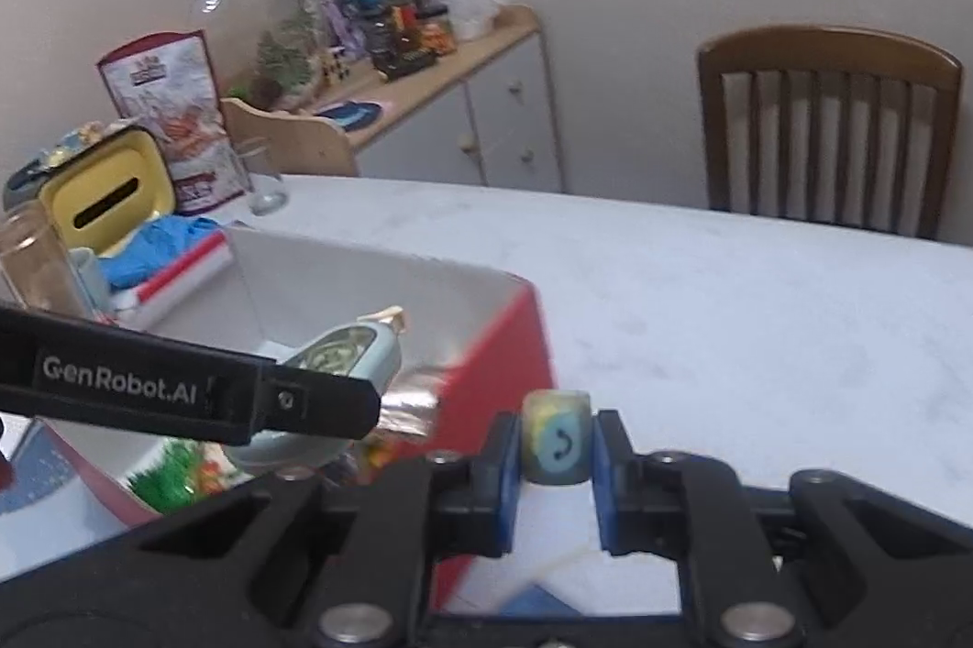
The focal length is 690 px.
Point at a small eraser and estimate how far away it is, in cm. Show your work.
Location: (558, 436)
Edge pixels: (556, 389), (556, 486)
Size in the image = 486 - 389 = 97 px
Real size ≈ 2.1 cm
Distance from the camera = focal length · real size / size in the image = 690 · 2.1 / 97 = 14.9 cm
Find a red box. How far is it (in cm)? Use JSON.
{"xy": [502, 375], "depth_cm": 34.5}
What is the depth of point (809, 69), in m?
1.048
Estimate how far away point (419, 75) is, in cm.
104.3
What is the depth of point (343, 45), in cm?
117.5
